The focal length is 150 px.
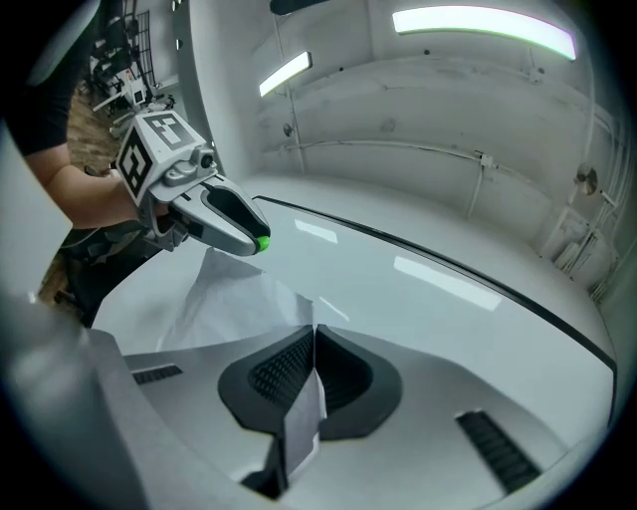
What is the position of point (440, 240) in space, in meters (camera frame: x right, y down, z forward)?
(0.768, -0.084, 0.801)

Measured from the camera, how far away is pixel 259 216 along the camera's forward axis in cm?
19.3

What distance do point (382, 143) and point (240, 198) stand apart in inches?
64.69

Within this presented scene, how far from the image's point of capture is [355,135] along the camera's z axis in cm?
149.4

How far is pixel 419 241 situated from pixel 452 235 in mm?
275

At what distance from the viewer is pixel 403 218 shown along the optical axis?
1031 mm

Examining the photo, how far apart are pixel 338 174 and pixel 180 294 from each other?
2.160 m

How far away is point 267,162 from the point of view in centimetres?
312.0

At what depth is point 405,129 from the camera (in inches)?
43.67

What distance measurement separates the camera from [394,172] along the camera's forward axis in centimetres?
134.8

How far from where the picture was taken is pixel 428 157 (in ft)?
3.358

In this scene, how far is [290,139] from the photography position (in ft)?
7.305

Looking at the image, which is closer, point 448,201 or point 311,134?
point 448,201

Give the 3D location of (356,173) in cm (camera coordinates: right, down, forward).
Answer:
(46.3, -98.1, 169.0)

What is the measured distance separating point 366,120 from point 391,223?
1.287m

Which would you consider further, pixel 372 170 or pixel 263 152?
pixel 263 152
